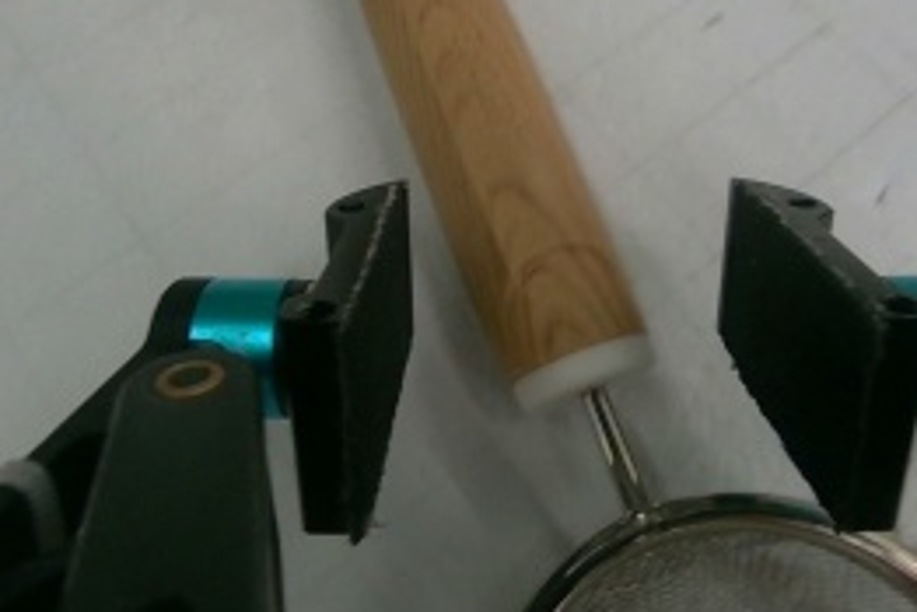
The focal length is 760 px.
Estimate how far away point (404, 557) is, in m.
0.105
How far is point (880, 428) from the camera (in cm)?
6.7
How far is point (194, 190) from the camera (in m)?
0.125
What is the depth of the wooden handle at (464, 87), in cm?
11.4
